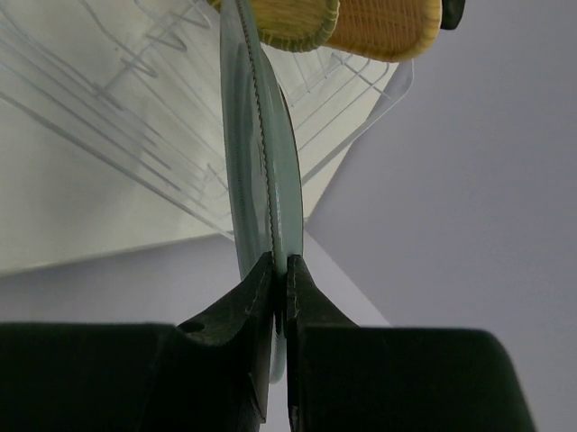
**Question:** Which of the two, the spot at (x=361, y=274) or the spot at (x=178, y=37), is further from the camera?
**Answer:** My answer is the spot at (x=361, y=274).

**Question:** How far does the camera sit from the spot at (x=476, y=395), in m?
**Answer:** Roughly 0.029 m.

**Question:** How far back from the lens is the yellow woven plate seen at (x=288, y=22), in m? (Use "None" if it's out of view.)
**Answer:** Somewhere near 0.280 m.

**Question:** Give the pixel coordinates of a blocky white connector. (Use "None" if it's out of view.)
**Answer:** None

